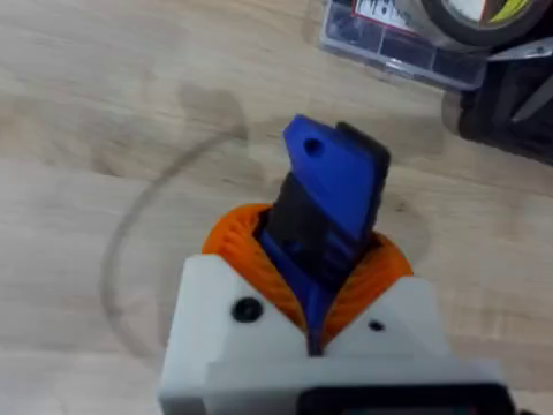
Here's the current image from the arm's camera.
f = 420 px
distance from camera to pixel 538,99 (centimeters): 28.4
farthest of pixel 469,190 and pixel 387,54: pixel 469,190
pixel 143,389 distance from lens (centimeters): 33.9
real distance pixel 143,389 to pixel 469,190 (centimeters): 31.4
measured depth of pixel 403,183 (centimeters): 35.0
camera-to-pixel 544,303 distance (centimeters): 38.0
depth to pixel 536,174 (centimeters): 36.6
